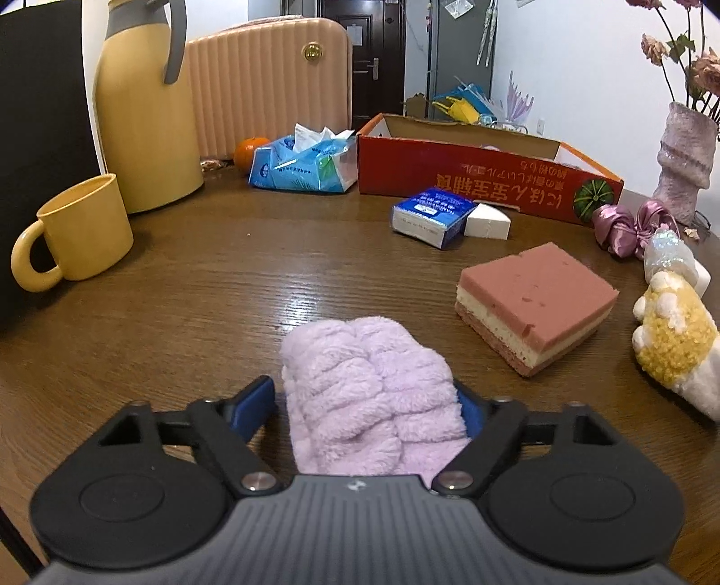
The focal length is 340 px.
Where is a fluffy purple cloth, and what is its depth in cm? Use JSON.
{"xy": [369, 387], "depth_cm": 10.9}
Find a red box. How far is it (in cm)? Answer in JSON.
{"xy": [486, 180], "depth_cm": 33.2}
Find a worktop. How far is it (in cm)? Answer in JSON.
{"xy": [216, 292], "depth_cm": 22.7}
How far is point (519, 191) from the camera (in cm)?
33.2
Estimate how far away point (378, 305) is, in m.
0.217
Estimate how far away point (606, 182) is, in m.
0.294
